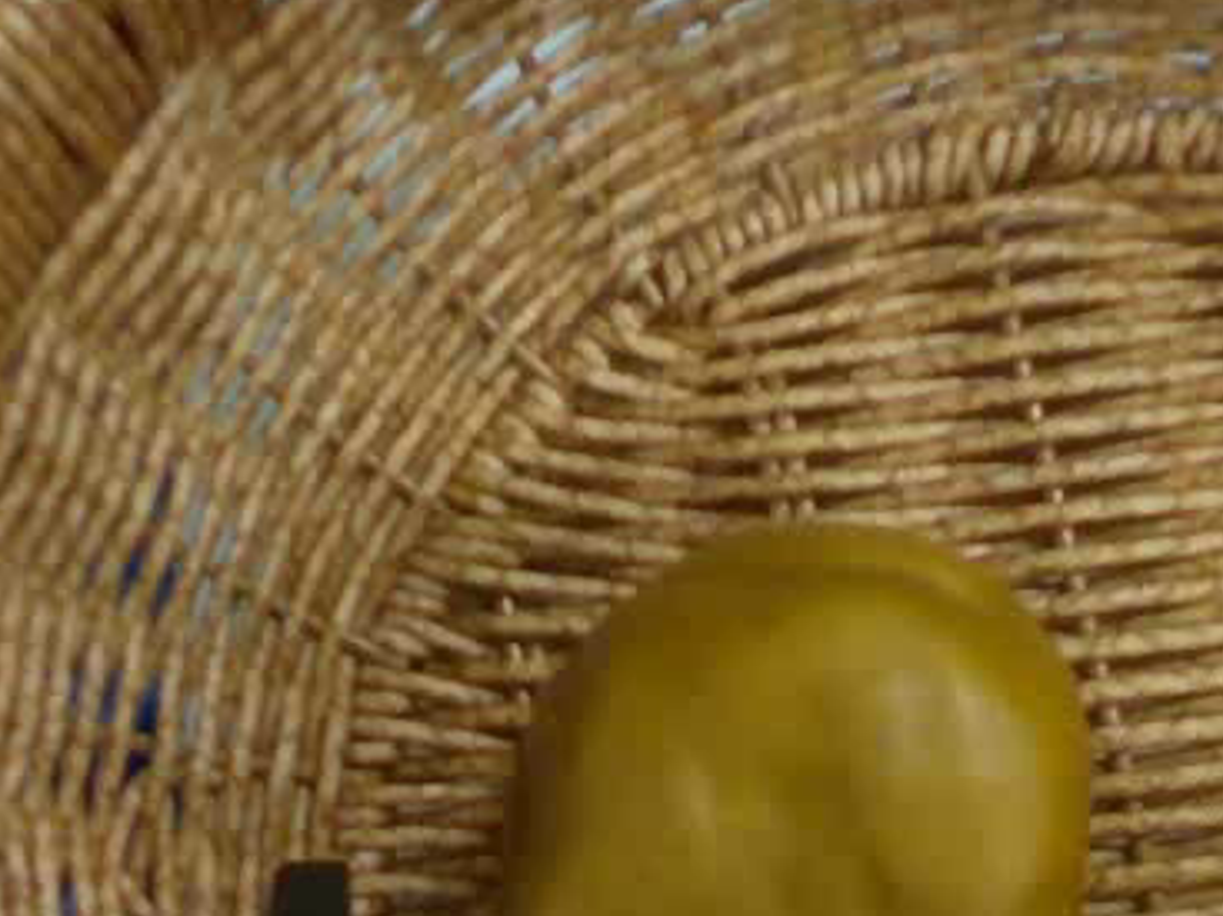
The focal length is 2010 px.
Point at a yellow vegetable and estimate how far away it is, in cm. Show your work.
Pixel: (821, 881)
Endpoints: (509, 889), (1086, 884)
Span in the image = √((1086 - 509)² + (889 - 884)²) = 577 px
Real span ≈ 5.4 cm
Distance from the camera = focal length × real span / span in the image = 2010 × 5.4 / 577 = 18.8 cm
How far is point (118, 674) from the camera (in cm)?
25.3
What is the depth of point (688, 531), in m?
0.249
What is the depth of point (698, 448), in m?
0.249
